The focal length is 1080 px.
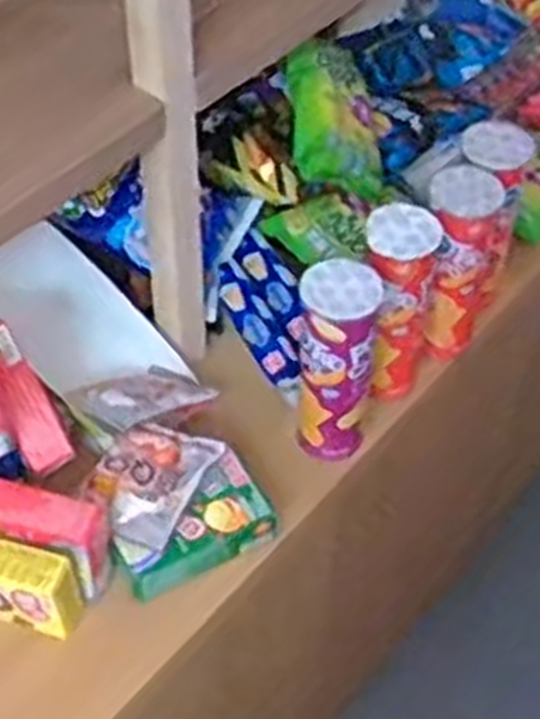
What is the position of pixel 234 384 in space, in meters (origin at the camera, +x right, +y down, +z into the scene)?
(-0.037, 0.026, 1.141)

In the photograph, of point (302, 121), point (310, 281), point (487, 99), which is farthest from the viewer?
point (487, 99)

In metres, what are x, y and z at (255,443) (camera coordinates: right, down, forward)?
(-0.015, 0.090, 1.164)

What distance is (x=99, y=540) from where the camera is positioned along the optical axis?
0.929 metres

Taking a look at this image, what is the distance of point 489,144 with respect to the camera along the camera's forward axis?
1.059 meters

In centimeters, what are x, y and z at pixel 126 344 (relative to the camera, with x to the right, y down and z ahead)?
(-15.0, -1.6, 114.4)

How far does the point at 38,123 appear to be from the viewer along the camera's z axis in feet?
3.584

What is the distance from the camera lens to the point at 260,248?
1.160 meters

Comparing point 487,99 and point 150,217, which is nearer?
point 150,217

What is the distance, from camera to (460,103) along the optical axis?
1325 mm

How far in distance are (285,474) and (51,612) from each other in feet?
1.138

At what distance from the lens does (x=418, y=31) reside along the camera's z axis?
1284 mm

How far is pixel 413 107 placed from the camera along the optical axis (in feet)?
4.235

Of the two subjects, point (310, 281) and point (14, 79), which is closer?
point (310, 281)

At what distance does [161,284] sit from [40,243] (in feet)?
0.489

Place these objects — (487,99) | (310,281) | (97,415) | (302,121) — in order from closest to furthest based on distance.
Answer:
(310,281), (97,415), (302,121), (487,99)

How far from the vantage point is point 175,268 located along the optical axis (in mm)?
1025

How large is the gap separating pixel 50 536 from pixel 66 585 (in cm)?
4.3

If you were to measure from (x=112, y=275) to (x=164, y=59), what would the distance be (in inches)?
11.80

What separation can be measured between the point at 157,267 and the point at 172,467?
0.198 m

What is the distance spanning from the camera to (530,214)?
1223 mm

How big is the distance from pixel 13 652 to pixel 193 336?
0.404 m

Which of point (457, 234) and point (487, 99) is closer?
point (457, 234)
